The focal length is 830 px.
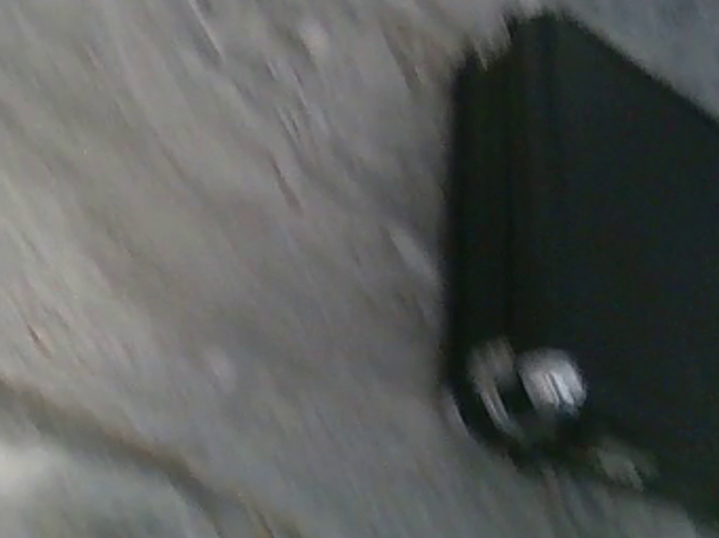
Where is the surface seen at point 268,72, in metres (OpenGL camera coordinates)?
(-0.039, 0.085, -0.355)

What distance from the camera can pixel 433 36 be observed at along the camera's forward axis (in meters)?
0.438

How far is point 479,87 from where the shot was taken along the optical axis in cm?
39.2

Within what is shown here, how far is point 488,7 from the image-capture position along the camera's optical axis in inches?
18.93

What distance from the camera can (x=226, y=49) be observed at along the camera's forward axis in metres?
0.345

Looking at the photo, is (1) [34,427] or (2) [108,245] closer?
(1) [34,427]

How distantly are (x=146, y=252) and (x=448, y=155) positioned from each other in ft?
0.577

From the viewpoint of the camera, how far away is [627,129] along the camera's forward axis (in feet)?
1.274

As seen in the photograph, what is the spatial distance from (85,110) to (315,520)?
0.547 feet

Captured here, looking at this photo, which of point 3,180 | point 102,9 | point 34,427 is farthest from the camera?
point 102,9

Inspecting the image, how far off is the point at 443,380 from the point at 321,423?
6.2 cm

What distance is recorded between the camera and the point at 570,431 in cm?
31.1

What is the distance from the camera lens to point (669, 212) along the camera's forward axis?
0.383 meters

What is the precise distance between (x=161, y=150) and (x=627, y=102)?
0.224 m

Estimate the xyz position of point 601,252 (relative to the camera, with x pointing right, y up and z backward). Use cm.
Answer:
(9.7, 0.7, -33.9)

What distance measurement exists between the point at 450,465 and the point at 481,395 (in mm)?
35

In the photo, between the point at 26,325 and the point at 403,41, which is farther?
the point at 403,41

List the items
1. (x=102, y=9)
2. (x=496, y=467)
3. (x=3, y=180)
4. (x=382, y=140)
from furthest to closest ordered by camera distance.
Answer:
(x=382, y=140) → (x=496, y=467) → (x=102, y=9) → (x=3, y=180)

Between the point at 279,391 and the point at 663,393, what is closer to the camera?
the point at 279,391

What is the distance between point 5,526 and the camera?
22.8 cm

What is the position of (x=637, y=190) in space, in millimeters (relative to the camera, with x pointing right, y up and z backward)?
(123, 35, -373)

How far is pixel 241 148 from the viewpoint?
0.330 meters

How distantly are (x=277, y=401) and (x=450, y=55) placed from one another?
22.9cm
